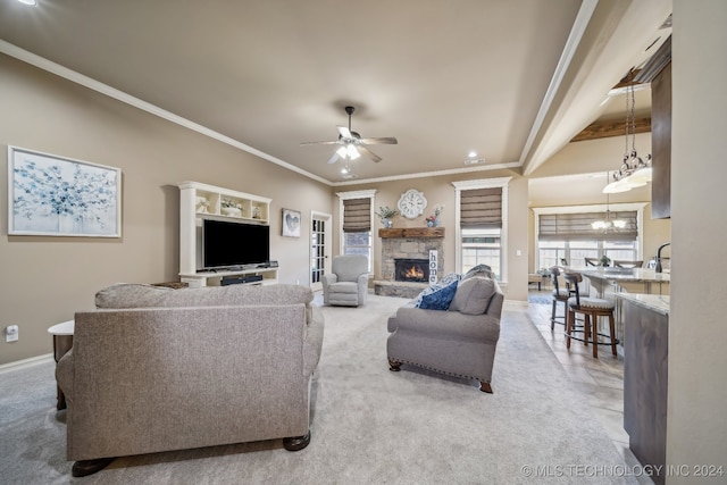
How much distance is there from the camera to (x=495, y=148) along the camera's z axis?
15.3 feet

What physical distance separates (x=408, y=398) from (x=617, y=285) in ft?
9.47

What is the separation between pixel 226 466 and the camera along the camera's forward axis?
4.55 feet

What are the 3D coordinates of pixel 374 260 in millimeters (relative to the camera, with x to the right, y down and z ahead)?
(272, 457, 6691)

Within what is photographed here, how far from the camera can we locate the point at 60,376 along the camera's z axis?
4.30 ft

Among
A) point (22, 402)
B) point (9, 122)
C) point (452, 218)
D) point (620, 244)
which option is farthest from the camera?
point (620, 244)

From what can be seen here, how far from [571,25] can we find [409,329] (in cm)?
274

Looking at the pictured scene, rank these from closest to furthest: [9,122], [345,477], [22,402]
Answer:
[345,477] < [22,402] < [9,122]

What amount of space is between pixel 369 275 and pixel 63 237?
5149mm

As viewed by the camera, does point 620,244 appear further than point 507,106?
Yes

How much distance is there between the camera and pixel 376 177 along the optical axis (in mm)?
6656

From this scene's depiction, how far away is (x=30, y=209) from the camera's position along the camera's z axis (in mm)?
2453

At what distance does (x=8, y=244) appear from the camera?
2.36 metres

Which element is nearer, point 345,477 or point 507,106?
point 345,477

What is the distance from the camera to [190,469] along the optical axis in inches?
53.7

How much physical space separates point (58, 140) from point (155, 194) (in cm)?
94

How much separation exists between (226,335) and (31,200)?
108 inches

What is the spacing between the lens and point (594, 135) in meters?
4.75

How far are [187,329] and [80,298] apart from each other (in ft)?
8.25

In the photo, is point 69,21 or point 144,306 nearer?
point 144,306

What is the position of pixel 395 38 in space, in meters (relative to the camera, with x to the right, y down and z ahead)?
(0.27, -1.70, 2.21)

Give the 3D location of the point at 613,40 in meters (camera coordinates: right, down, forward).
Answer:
(1.66, -1.34, 1.77)

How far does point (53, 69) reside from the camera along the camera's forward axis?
8.42 ft
